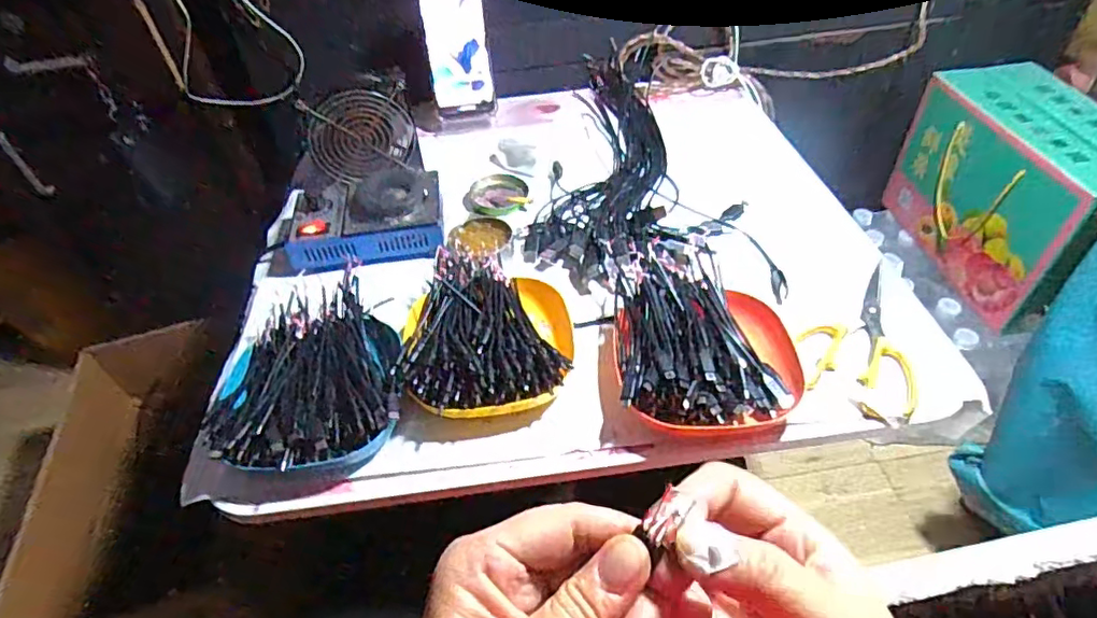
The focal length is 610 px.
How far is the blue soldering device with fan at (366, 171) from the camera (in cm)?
63.8
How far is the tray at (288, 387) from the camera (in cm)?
47.3
